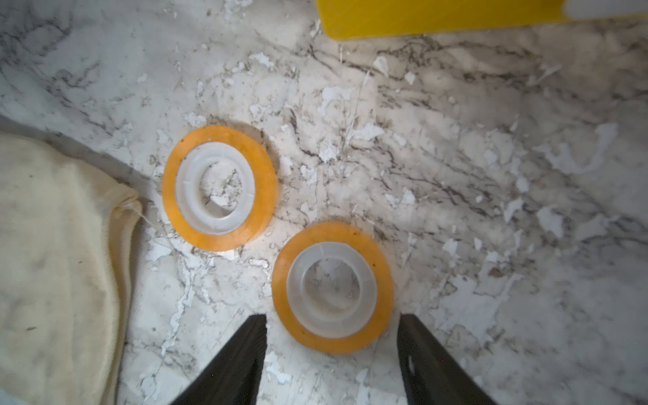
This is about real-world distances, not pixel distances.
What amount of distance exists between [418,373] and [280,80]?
12.2 centimetres

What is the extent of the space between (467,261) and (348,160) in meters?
0.065

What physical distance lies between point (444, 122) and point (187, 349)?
0.161 m

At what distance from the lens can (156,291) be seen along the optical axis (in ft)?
0.388

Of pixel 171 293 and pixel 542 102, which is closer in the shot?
pixel 542 102

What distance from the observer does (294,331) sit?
0.336 feet

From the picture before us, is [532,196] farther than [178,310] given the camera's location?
No

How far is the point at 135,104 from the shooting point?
114mm

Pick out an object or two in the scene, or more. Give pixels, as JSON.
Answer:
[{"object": "ring", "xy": [267, 189]}]

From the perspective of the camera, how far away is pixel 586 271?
0.091 metres

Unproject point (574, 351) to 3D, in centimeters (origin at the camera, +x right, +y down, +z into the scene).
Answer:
(10.2, 5.8, 9.3)

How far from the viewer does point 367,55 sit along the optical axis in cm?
9.8

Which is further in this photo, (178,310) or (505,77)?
(178,310)

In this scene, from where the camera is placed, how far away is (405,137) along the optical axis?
0.320 ft

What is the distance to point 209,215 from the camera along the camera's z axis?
0.108 m

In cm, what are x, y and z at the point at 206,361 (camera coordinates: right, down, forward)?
(-6.1, 7.7, 11.6)

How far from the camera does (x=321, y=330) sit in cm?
10.2

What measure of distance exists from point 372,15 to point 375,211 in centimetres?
7.1
